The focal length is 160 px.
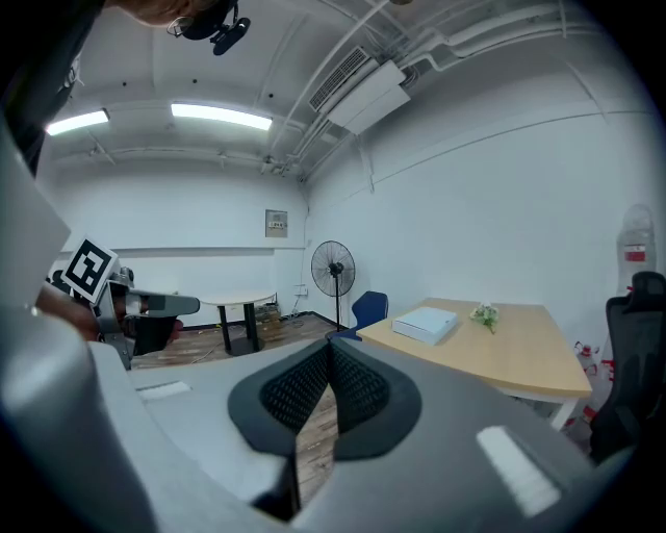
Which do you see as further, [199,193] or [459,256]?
[199,193]

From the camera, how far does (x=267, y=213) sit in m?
2.95

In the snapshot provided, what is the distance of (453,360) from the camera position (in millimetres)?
449

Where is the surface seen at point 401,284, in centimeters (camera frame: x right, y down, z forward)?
(80.1, 24.8, 165.2)

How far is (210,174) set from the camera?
89.92 inches

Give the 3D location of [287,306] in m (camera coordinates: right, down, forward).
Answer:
(-0.871, 0.931, 3.199)

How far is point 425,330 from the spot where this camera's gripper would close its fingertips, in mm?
732

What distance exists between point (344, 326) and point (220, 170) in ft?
11.86

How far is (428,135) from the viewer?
1.25m

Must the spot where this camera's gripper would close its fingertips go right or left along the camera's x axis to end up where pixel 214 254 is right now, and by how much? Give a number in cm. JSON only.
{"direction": "left", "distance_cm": 202.8}

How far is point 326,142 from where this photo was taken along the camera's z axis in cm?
236.0

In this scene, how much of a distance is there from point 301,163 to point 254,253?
6.525ft

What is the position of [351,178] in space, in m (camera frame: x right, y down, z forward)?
(0.342, -1.295, 2.251)

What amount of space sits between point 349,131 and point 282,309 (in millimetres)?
3488

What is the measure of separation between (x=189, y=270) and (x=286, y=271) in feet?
5.99

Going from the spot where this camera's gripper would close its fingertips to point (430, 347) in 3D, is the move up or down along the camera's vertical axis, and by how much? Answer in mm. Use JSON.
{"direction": "down", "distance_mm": 322}

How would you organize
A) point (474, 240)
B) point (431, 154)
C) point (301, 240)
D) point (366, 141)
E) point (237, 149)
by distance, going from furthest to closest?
point (301, 240) → point (237, 149) → point (366, 141) → point (431, 154) → point (474, 240)

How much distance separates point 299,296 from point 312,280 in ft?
1.63

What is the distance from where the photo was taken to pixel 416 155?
1.39 meters

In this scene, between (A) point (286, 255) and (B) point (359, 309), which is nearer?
(B) point (359, 309)

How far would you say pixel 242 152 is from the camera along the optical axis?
88.46 inches

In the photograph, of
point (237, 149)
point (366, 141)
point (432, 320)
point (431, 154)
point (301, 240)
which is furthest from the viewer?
point (301, 240)

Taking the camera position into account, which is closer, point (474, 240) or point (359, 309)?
point (474, 240)

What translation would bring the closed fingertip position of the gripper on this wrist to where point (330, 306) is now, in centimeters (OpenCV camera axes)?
(3.1, 74.1, 266.4)

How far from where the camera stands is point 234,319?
8.589 ft

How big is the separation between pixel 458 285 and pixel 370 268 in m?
1.05

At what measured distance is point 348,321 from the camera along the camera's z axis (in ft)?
7.84
